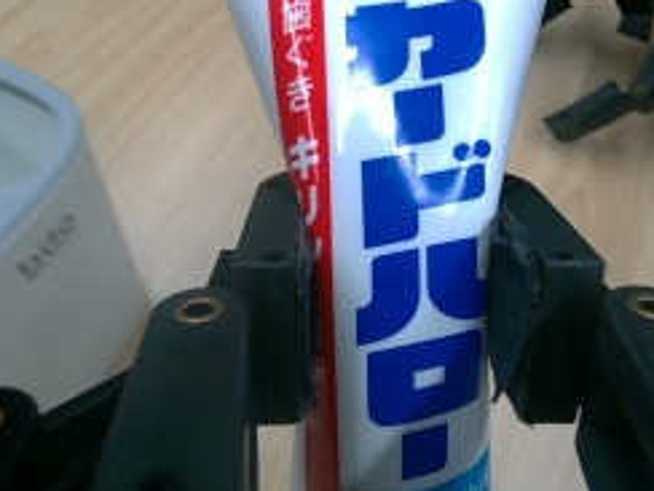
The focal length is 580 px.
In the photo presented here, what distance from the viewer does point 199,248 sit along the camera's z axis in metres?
0.267

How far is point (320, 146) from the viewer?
0.283 ft

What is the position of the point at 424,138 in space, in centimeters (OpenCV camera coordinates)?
(1.5, -1.6, 8.6)

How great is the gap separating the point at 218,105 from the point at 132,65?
5.7cm

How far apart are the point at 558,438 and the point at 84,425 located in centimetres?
20.8

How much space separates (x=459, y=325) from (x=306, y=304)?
2.5 centimetres

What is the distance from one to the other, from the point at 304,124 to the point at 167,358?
3.9cm

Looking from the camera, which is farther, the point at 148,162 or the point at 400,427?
the point at 148,162

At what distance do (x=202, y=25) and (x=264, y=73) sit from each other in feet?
0.933

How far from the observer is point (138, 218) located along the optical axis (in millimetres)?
273

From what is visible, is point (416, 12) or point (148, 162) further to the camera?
point (148, 162)

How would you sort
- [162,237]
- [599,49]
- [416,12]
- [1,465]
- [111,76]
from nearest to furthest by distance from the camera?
[1,465]
[416,12]
[162,237]
[111,76]
[599,49]

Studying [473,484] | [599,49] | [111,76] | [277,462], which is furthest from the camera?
[599,49]

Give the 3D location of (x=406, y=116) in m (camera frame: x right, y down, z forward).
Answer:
(0.012, -0.019, 0.085)

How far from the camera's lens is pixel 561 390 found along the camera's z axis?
0.275ft

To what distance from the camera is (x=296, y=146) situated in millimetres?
88

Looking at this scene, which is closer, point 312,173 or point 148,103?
point 312,173

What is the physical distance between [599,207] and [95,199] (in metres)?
0.238

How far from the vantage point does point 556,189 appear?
0.968 ft

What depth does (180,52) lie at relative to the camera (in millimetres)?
330

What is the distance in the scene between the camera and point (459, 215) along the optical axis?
0.292 feet

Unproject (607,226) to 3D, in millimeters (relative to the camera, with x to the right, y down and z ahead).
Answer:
(140, -10, 285)

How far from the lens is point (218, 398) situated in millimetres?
61
